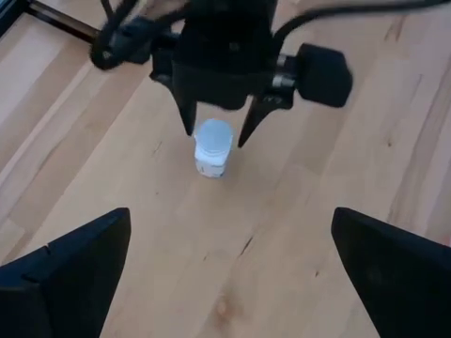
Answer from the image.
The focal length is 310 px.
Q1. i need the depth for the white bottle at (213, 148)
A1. 324 mm

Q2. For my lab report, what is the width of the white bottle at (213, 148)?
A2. 40 mm

